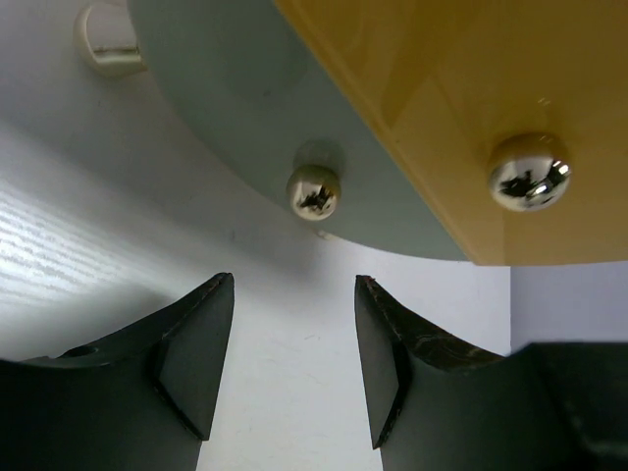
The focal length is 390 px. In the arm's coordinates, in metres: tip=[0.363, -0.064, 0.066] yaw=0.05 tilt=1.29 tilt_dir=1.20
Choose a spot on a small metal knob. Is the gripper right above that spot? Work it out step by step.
Small metal knob: pixel (531, 174)
Where the gripper would land: (197, 287)
Offset right in the picture ≈ 0.000 m
Offset up in the picture ≈ 0.028 m
Picture right, in the arm's axes = (cos(yaw), sin(yaw)) = (cos(0.05), sin(0.05)) = (0.999, 0.050)
Picture up, in the arm's axes = (-sin(yaw), cos(yaw)) = (-0.050, 0.999)
Move = offset right × picture right + offset up × picture up = 0.000 × (0.999, 0.050) + 0.028 × (-0.050, 0.999) = (-0.001, 0.028) m
Target = tip + move = (0.363, -0.064) + (-0.001, 0.028) = (0.362, -0.036) m
Length of the move = √((-0.001)² + 0.028²) = 0.028 m
Lined up (within 0.02 m)? 0.028 ≥ 0.02, so no
